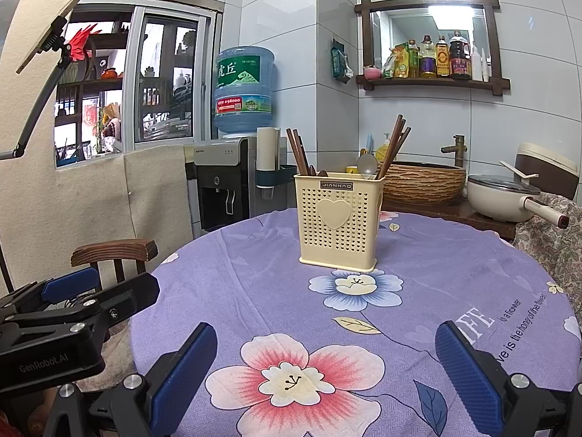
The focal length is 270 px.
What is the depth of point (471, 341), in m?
0.26
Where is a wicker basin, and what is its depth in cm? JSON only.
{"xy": [417, 183], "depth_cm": 89.1}
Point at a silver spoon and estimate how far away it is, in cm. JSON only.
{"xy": [368, 165], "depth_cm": 44.9}
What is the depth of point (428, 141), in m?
1.20
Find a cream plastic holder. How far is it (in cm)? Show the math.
Location: (338, 205)
Edges: (330, 267), (340, 173)
Apparent size = √((340 - 330)² + (267 - 173)²) = 95 px
Real size ≈ 16.0 cm
Distance = focal length · real size / apparent size = 270 · 16.0 / 95 = 45.5 cm
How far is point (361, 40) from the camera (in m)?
1.16
